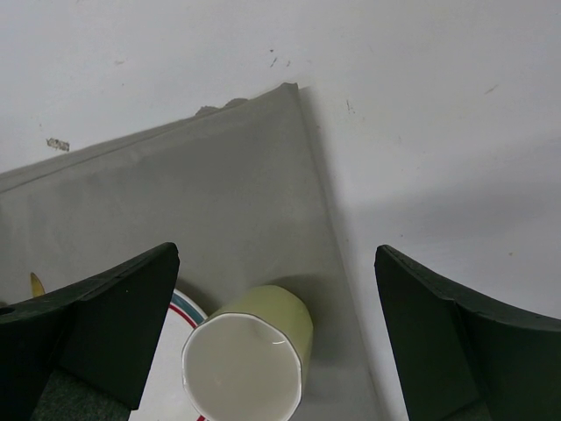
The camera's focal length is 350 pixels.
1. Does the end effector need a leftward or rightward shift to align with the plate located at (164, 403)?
Left.
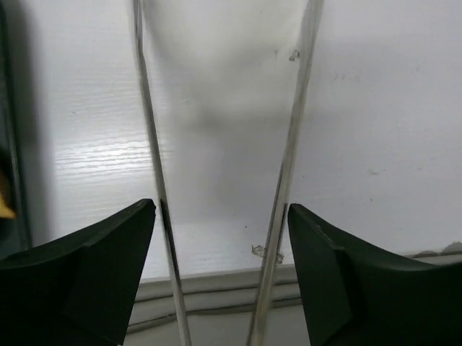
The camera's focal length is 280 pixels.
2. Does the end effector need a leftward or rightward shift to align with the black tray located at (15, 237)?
Left.
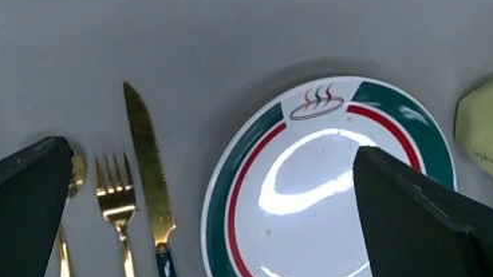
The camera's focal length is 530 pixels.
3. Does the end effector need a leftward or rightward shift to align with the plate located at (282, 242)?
Right.
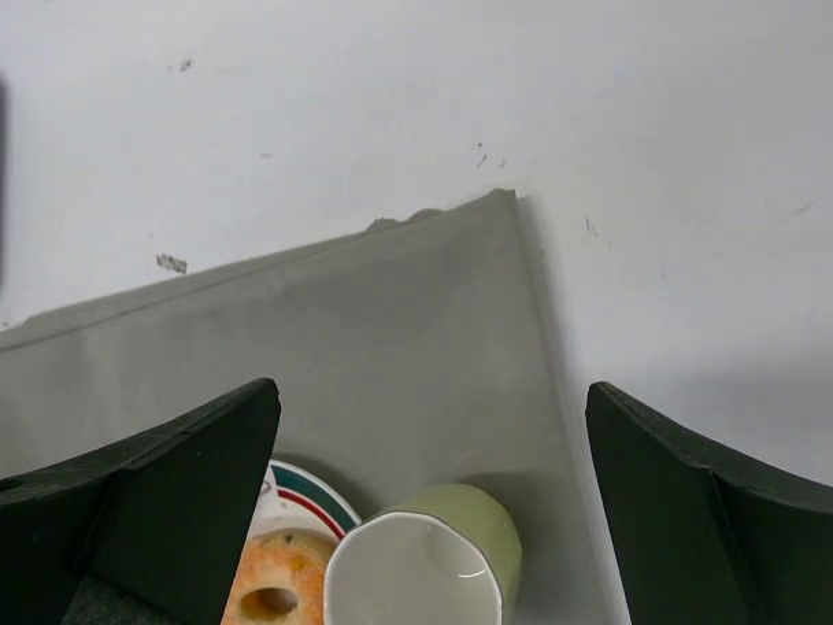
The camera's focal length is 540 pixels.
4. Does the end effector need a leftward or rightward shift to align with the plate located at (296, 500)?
Left.
